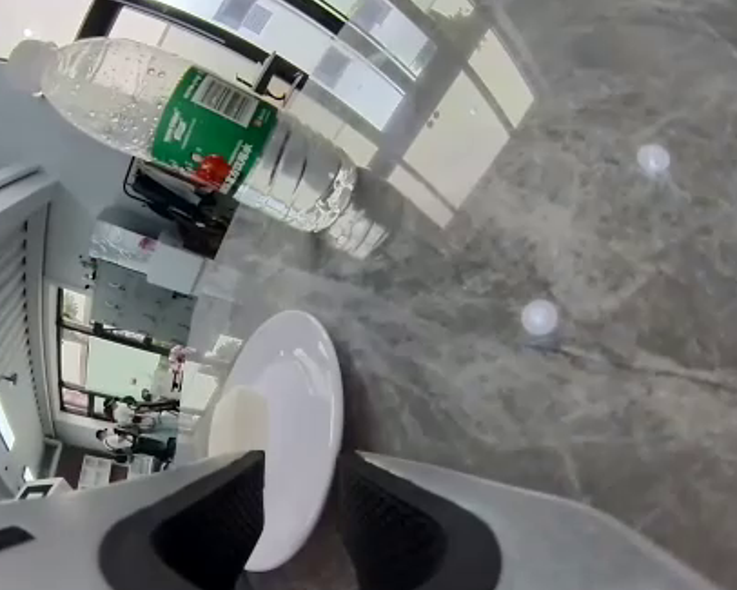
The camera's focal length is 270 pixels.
Where along the depth axis is the surface at x=469, y=127, counting from the camera? Round it. Spell it out.
thirteen centimetres
Compute the norm of the vector from the plate near x=296, y=416 to the surface at x=378, y=322. Round it. Spell it out.
seven centimetres
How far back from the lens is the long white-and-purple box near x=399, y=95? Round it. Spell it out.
not in the image
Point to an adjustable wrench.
not in the image
Is it the surface at x=222, y=313 or the surface at x=133, y=291 that's closer to the camera?
the surface at x=222, y=313
